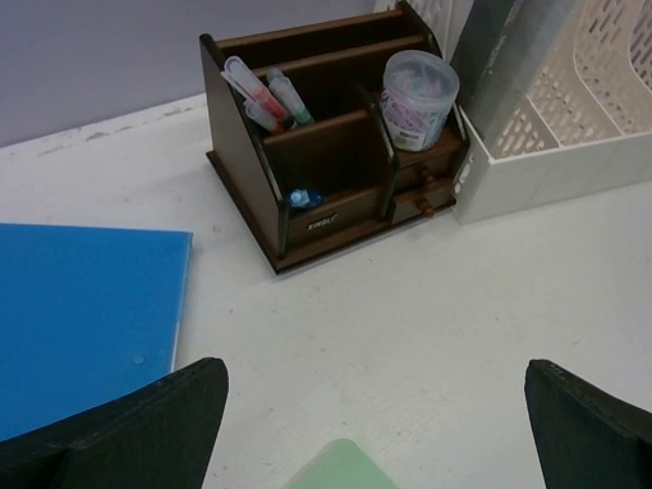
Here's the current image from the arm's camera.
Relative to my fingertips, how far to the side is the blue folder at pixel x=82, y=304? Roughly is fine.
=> left: 231 millimetres
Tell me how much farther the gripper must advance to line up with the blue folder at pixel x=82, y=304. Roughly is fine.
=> about 162 millimetres
